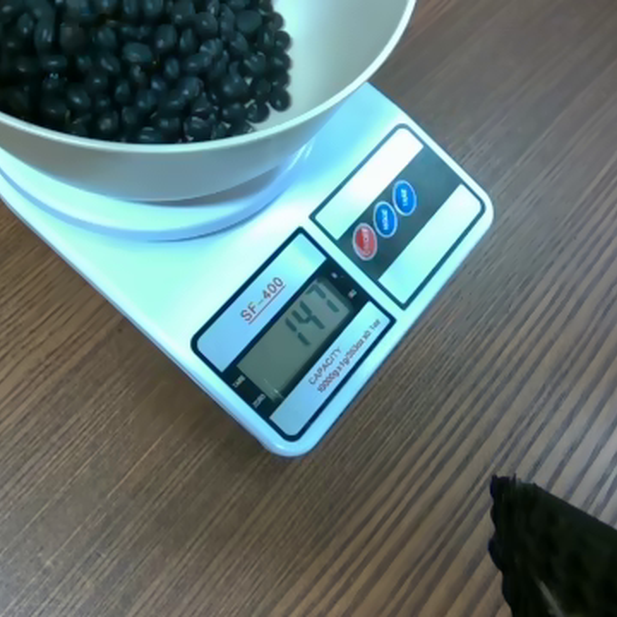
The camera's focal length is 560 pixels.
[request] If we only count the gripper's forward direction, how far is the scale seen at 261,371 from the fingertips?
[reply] 11.1 centimeters from the fingertips.
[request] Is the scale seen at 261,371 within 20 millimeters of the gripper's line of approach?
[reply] no
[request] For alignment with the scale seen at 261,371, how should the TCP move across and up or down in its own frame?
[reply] It's 0.7 centimeters to the right and 4.3 centimeters down.
